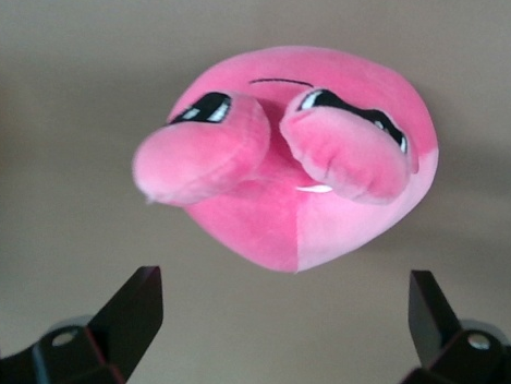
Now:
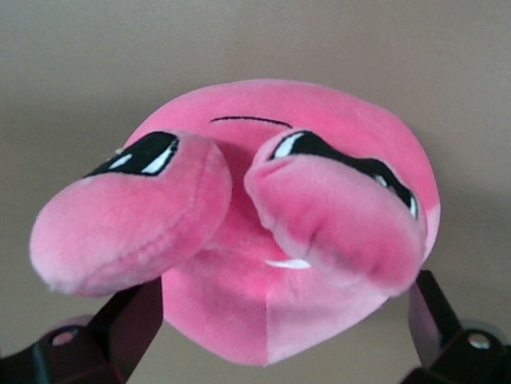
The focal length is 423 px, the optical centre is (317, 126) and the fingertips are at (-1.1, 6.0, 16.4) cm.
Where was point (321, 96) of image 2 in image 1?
[337, 60]
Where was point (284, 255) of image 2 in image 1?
[309, 180]
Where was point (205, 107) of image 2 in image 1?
[243, 72]
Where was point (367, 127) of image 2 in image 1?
[375, 85]
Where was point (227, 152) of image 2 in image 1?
[265, 106]
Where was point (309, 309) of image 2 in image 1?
[330, 224]
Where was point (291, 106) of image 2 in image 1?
[312, 69]
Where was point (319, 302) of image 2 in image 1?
[338, 219]
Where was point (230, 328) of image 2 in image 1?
[269, 241]
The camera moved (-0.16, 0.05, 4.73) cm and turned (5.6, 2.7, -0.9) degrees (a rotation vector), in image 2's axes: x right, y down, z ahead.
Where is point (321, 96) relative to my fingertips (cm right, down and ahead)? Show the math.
In image 1: (337, 60)
Lens distortion: small
With the camera's turn undone = (337, 60) rotated by (-5.6, -2.7, 0.9) degrees = (318, 102)
Disparity in y = 102 − 96 = 6 px, too small to triangulate
Estimated depth ≈ 20.7 cm
Right of the camera = (x − centre x) × depth ÷ focal length = (321 − 317) × 20.7 ÷ 423 = 0.2 cm
Down from the camera = (y − centre y) × depth ÷ focal length = (96 − 126) × 20.7 ÷ 423 = -1.5 cm
From the fingertips = (right, down, depth) − fingertips = (0.2, -1.5, 20.7) − (-1.1, 6.0, 16.4) = (1.3, -7.5, 4.3) cm
Is that point where the fingertips would close? no
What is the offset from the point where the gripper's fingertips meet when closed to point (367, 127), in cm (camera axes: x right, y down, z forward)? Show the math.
In image 1: (375, 85)
Lens distortion: small
With the camera's turn undone = (375, 85) rotated by (-5.6, -2.7, 0.9) degrees = (355, 127)
Disparity in x = 355 − 367 = -12 px
Pixels from centre = 355 − 317 = 38 px
Depth = (focal length × move right − pixels from centre × move ahead) ÷ disparity = (423 × (-0.16) − 38 × 4.73) ÷ (-12) = (-67.68 − 179.74) ÷ (-12) = -247.42 ÷ (-12) = 20.6 cm
Right of the camera = (x − centre x) × depth ÷ focal length = (367 − 317) × 20.6 ÷ 423 = 2.4 cm
Down from the camera = (y − centre y) × depth ÷ focal length = (127 − 126) × 20.6 ÷ 423 = 0.0 cm
From the fingertips = (right, down, depth) − fingertips = (2.4, 0.0, 20.6) − (-1.1, 6.0, 16.4) = (3.5, -6.0, 4.2) cm
Is that point where the fingertips would close? no
